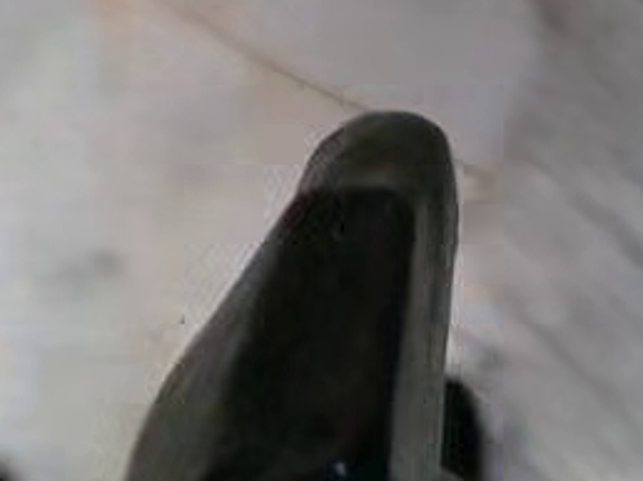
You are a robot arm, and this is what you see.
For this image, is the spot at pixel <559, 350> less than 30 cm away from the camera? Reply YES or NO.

NO

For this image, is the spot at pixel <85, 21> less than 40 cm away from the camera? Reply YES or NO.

NO

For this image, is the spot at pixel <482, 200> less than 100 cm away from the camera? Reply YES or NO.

YES

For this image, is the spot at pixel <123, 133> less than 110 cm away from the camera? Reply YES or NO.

YES

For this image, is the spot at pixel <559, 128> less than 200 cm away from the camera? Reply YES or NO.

YES

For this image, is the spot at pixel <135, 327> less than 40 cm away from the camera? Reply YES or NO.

NO

